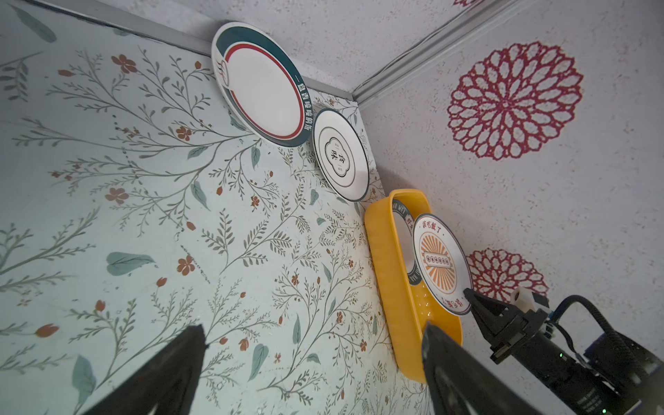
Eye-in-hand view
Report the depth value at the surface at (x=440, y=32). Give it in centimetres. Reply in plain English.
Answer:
Measured from the camera, the surface at (x=440, y=32) is 49.8 centimetres away.
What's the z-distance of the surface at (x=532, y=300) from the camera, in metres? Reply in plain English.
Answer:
The surface at (x=532, y=300) lies at roughly 0.420 metres from the camera.
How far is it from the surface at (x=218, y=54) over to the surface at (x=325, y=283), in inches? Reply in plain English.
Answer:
The segment joining the surface at (x=218, y=54) and the surface at (x=325, y=283) has a length of 13.1 inches.
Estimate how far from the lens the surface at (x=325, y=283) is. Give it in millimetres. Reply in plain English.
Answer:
The surface at (x=325, y=283) has a depth from the camera of 361 millimetres.
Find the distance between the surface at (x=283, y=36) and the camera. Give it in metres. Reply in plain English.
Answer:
The camera is separated from the surface at (x=283, y=36) by 0.387 metres.
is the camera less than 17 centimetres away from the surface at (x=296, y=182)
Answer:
No.
